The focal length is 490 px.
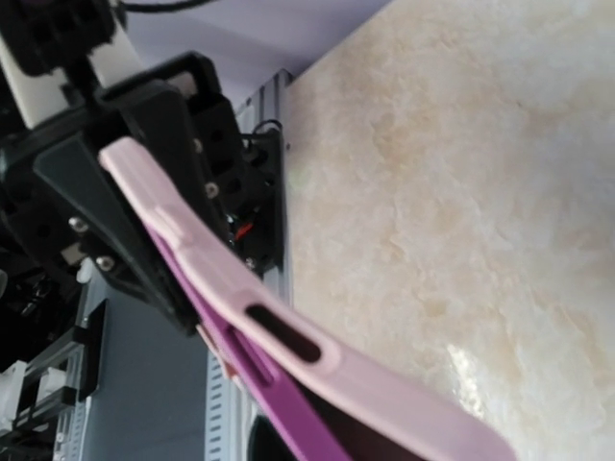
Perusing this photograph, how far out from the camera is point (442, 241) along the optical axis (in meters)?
0.360

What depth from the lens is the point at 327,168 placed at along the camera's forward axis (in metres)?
0.505

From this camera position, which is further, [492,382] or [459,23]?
[459,23]

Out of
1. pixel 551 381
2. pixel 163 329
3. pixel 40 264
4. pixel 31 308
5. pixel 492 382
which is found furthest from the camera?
pixel 31 308

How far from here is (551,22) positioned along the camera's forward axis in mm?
362

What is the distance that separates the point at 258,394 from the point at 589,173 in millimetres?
290

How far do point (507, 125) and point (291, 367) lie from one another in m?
0.329

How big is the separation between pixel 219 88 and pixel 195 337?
1.330 feet

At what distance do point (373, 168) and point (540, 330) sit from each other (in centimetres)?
22.5

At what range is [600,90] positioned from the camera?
0.307m

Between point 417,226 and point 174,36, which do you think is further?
point 174,36

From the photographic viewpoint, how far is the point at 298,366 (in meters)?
0.090

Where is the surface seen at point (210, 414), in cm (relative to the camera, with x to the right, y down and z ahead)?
(-9.2, 18.5, 47.2)

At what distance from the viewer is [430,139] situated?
0.413m

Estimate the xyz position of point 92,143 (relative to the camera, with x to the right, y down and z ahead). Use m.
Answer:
(-0.071, -0.029, 0.156)

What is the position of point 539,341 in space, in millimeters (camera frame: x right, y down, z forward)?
(143, 67, 276)

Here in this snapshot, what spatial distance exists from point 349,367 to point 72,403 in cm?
79.1

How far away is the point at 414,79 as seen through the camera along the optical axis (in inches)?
18.16

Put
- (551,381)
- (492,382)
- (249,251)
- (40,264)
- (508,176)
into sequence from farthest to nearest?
1. (249,251)
2. (508,176)
3. (492,382)
4. (551,381)
5. (40,264)

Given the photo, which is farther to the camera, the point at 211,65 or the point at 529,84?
the point at 529,84

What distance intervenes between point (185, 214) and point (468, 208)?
0.279m

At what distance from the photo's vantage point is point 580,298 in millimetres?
267

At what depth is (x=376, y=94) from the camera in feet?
1.626
